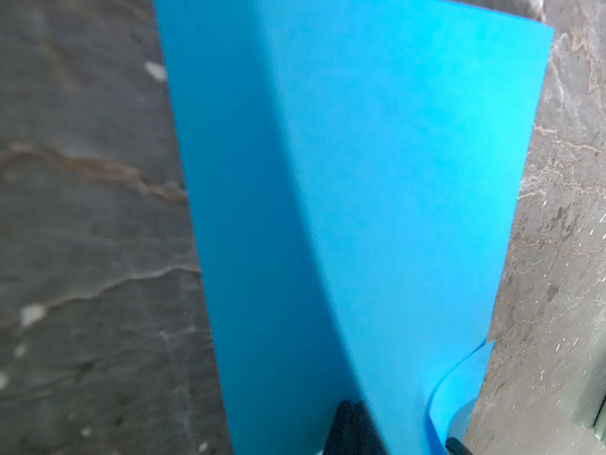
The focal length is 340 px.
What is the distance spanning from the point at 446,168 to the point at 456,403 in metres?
0.097

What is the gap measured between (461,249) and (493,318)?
0.050 meters

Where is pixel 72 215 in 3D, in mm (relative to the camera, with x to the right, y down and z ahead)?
(-30, -1, 50)

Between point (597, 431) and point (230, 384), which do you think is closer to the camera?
point (230, 384)

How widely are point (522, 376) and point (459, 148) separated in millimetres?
153

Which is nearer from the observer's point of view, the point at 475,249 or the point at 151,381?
the point at 151,381

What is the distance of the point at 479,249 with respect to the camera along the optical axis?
10.1 cm

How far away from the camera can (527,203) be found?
111mm

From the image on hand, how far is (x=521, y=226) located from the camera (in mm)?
114

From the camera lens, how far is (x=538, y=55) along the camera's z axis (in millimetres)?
86

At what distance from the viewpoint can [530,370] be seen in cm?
17.2

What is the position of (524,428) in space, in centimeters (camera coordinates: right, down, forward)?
(15.0, 12.7, 20.3)

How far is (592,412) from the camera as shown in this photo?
0.348 m

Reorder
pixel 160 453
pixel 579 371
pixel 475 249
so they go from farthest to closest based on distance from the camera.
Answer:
pixel 579 371, pixel 475 249, pixel 160 453

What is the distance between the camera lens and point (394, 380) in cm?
9.8

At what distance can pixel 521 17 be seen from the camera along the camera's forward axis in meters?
0.079

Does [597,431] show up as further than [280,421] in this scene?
Yes

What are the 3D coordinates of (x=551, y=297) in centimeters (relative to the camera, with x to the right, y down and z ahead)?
(12.9, 3.4, 15.4)

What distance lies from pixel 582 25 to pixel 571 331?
181 mm

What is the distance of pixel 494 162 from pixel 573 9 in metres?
0.051

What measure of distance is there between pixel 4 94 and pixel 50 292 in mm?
24

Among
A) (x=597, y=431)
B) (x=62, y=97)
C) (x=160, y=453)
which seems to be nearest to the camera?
(x=62, y=97)

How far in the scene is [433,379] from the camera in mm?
111
